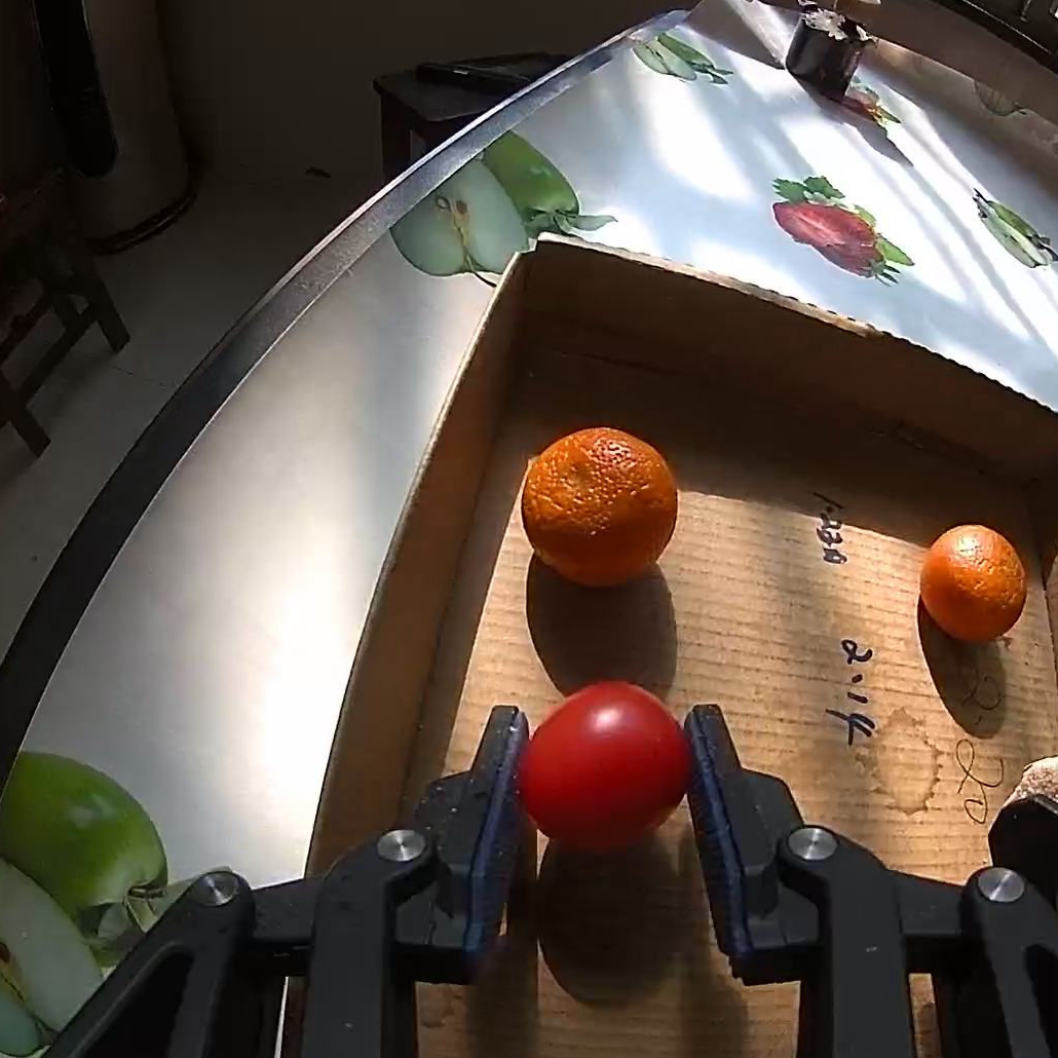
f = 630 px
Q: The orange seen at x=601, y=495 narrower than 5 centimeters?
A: Yes
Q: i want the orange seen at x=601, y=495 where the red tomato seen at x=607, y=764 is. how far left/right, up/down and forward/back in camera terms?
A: Right 0 centimeters, down 5 centimeters, back 3 centimeters
